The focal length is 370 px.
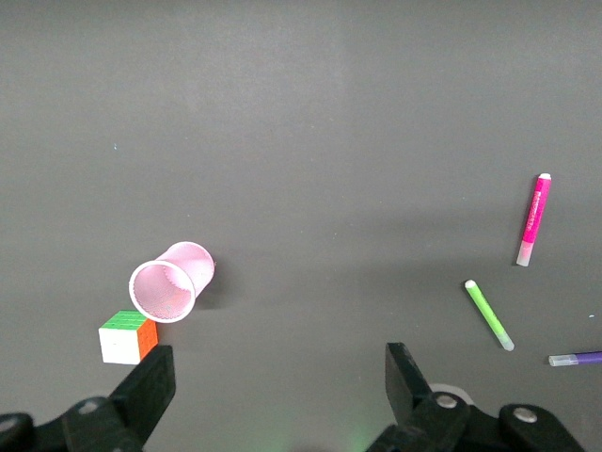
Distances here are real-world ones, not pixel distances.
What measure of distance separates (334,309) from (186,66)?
16.36 inches

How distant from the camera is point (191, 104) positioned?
20.16 inches

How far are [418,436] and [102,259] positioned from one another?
0.615 m

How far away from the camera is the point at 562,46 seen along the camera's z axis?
45.6cm

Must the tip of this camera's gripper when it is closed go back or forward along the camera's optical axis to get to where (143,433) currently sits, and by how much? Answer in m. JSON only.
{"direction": "back", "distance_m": 0.042}

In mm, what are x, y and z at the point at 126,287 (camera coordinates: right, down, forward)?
(-292, 95, 597)

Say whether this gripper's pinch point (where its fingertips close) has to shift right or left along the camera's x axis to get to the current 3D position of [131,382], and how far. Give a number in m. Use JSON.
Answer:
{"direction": "left", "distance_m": 0.047}

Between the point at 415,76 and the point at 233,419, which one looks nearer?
the point at 415,76

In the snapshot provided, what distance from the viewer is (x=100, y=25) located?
0.494 meters

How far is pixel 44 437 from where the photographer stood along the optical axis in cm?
10.1

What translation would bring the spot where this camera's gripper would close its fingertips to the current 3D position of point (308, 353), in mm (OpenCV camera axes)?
(19, 142, 438)

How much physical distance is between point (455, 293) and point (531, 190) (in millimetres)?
181

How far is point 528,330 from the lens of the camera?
1.836ft

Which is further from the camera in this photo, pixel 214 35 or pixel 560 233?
pixel 560 233

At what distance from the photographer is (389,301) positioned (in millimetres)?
566

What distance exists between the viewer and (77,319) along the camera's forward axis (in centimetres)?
62.0

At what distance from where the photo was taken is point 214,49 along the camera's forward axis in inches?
19.28

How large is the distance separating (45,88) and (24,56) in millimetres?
47

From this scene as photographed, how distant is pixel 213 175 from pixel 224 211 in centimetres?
5.5

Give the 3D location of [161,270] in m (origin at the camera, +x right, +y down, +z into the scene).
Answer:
(-0.211, 0.060, 0.537)

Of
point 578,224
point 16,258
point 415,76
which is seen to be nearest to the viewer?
point 415,76

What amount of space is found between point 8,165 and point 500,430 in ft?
2.302

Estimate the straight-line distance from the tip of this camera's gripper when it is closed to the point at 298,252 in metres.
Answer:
0.394

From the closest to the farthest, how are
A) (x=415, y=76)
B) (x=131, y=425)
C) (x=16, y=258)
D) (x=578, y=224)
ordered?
(x=131, y=425), (x=415, y=76), (x=578, y=224), (x=16, y=258)

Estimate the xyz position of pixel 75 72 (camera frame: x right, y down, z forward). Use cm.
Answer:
(-32.4, -22.3, 51.3)

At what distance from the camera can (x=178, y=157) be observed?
533 millimetres

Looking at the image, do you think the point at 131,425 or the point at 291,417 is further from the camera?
the point at 291,417
